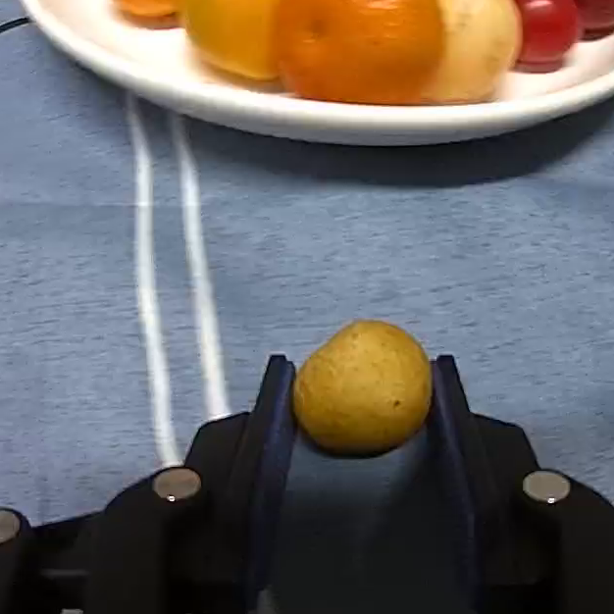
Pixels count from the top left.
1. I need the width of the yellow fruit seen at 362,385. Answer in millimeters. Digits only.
26
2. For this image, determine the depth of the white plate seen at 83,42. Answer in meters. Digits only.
0.14
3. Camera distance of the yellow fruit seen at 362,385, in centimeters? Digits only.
11
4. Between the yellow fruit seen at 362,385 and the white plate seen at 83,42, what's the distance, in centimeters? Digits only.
11
